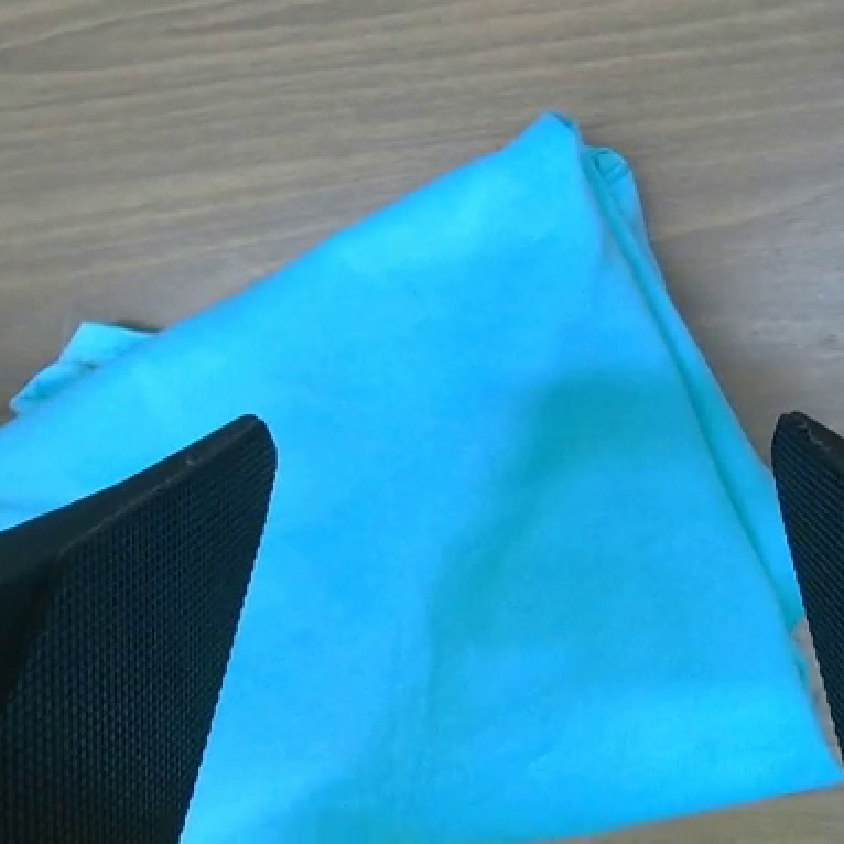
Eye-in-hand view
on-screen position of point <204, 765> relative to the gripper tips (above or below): below
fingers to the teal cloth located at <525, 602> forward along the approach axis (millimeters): 6
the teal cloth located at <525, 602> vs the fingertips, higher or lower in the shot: lower
